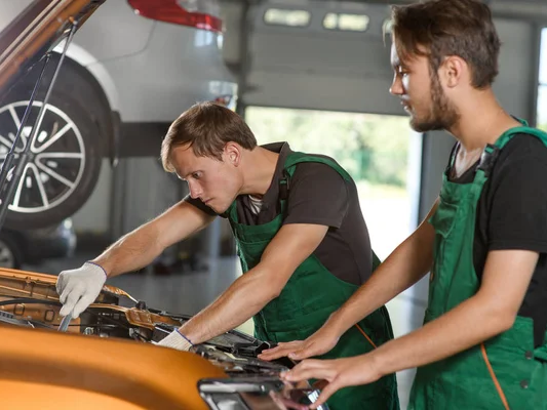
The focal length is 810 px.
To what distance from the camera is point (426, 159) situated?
30.8ft

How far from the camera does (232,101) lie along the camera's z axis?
4.57 m

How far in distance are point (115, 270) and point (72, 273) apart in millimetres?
181

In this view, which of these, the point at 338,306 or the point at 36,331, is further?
the point at 338,306

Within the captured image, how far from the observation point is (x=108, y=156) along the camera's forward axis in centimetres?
448

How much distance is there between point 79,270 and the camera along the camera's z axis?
1.75 meters

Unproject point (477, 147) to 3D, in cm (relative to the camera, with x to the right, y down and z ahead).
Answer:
(33, -9, 129)

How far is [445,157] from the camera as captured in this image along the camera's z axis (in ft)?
30.6

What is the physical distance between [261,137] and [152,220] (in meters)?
9.03

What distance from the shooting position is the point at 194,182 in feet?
5.99

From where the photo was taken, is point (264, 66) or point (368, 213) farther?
point (368, 213)

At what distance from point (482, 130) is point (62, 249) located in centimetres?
433

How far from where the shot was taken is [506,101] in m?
9.46

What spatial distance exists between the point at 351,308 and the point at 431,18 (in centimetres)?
56

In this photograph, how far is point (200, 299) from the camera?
16.9 ft

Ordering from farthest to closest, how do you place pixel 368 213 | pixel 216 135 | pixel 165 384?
pixel 368 213
pixel 216 135
pixel 165 384

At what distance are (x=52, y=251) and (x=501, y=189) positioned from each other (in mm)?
4300

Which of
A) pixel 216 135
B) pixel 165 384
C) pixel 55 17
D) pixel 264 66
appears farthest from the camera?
pixel 264 66

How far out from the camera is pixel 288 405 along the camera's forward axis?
110cm

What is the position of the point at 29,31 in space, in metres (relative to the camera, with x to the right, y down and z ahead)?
(-0.36, -0.26, 1.21)

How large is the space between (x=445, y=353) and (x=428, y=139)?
839 cm

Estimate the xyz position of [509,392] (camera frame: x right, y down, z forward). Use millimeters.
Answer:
(364, 288, 1242)

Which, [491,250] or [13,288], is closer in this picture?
[491,250]
